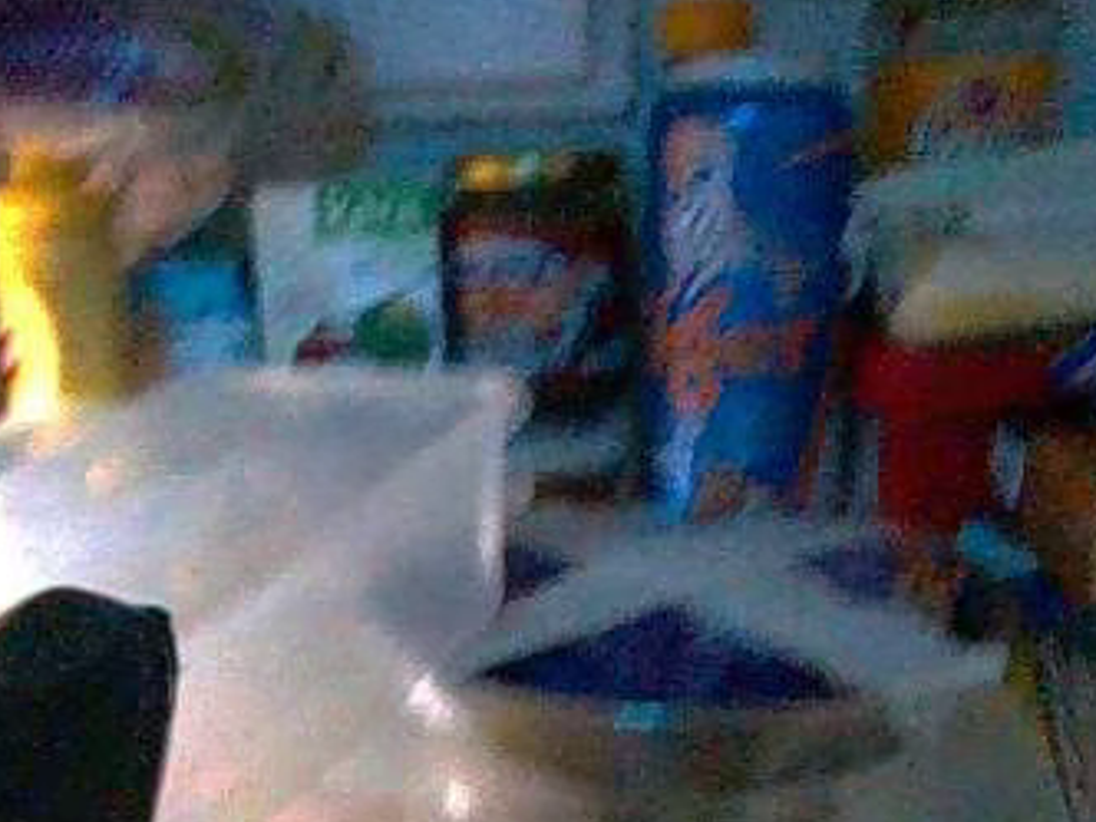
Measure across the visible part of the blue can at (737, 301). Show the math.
True size: about 5.7 cm
Edge pixels: (649, 299), (841, 305)
Apparent size = sqrt((841 - 649)^2 + (305 - 299)^2) = 192 px
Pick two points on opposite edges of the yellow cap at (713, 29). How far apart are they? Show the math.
True size: about 2.8 cm
Edge pixels: (661, 29), (754, 29)
Apparent size = 754 - 661 = 93 px
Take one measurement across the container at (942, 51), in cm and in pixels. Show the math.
True size: about 5.3 cm
Edge pixels: (878, 50), (1056, 53)
Apparent size = sqrt((1056 - 878)^2 + (53 - 50)^2) = 178 px
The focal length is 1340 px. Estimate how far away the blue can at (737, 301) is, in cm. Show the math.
Distance = focal length * true size / apparent size = 1340 * 5.7 / 192 = 39.8 cm
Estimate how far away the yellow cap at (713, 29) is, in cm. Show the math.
Distance = focal length * true size / apparent size = 1340 * 2.8 / 93 = 40.3 cm
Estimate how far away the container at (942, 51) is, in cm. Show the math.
Distance = focal length * true size / apparent size = 1340 * 5.3 / 178 = 39.9 cm
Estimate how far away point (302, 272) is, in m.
0.45
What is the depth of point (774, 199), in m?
0.39
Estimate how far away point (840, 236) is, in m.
0.40
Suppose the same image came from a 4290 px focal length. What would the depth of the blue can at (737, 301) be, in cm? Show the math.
Distance = focal length * true size / apparent size = 4290 * 5.7 / 192 = 127.4 cm
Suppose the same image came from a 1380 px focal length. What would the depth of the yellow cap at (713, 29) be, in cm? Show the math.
Distance = focal length * true size / apparent size = 1380 * 2.8 / 93 = 41.5 cm
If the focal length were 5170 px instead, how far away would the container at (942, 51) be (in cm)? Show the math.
Distance = focal length * true size / apparent size = 5170 * 5.3 / 178 = 153.9 cm
